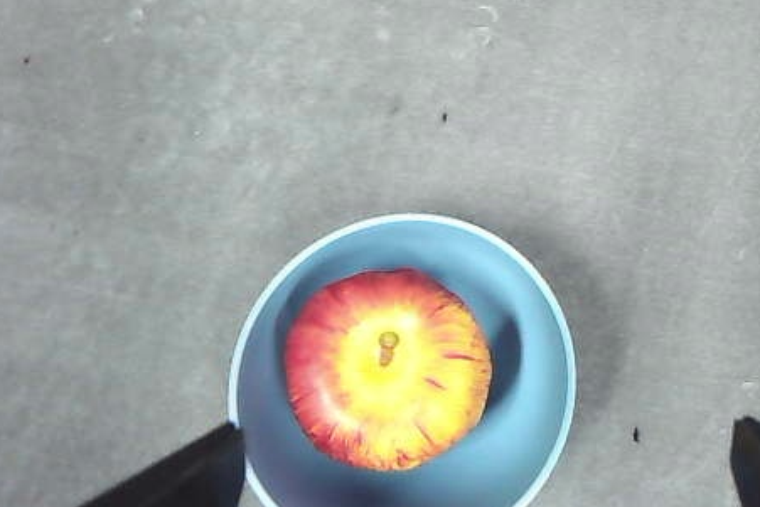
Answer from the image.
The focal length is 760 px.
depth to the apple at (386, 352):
25.6 centimetres.
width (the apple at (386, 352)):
6.8 centimetres.
